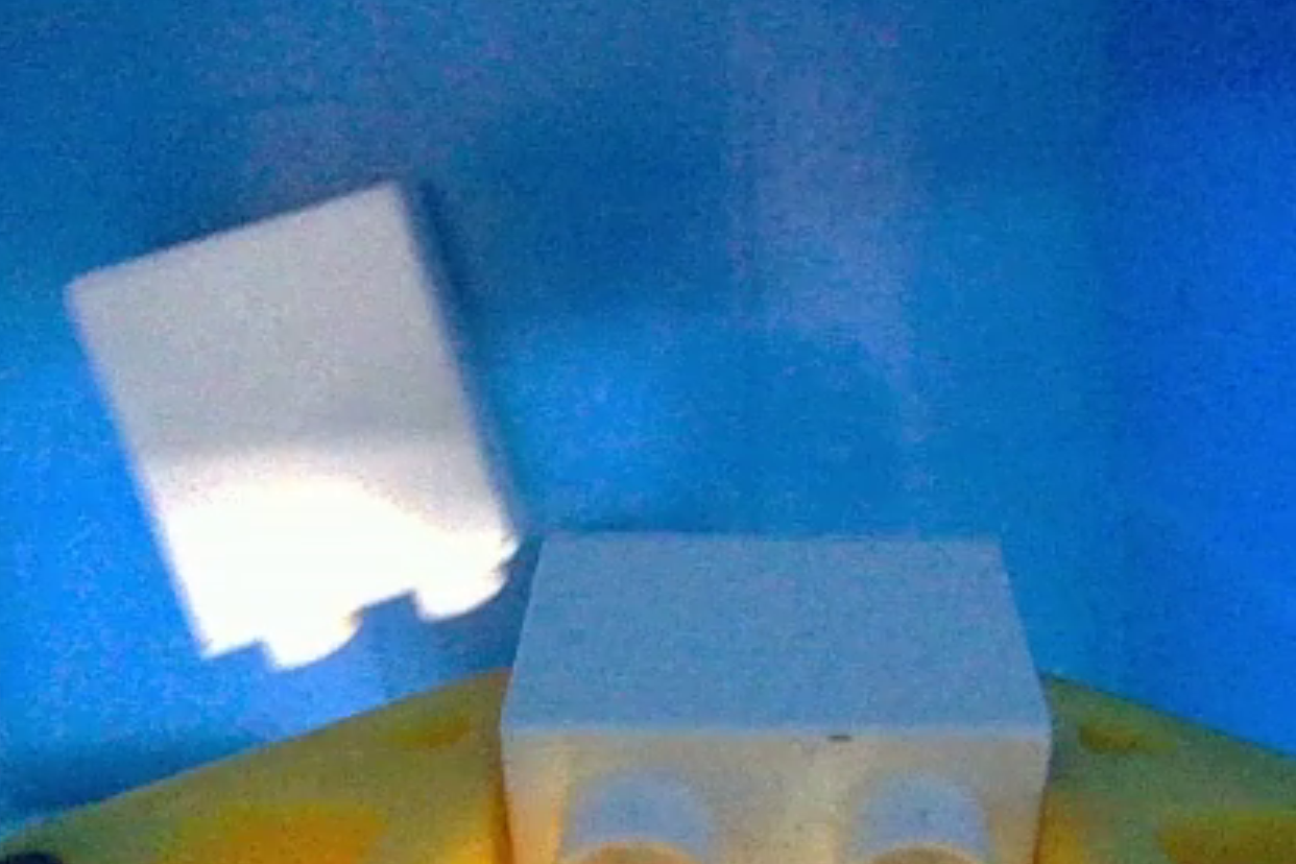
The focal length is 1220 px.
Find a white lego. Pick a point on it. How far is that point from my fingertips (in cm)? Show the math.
Where the fingertips would meet: pixel (767, 737), depth ≈ 9.3 cm
White lego: pixel (777, 746), depth ≈ 7.1 cm
Forward = object depth - fingertip depth = 7.1 - 9.3 = -2.2 cm
Right of the fingertips ≈ 0.0 cm
Down from the fingertips ≈ -0.7 cm
Total distance = √(forward² + right² + down²) = √((-2.2)² + 0.0² + (-0.7)²) = 2.3 cm
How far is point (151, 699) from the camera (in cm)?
13.1
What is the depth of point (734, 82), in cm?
13.1
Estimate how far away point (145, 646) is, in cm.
13.1
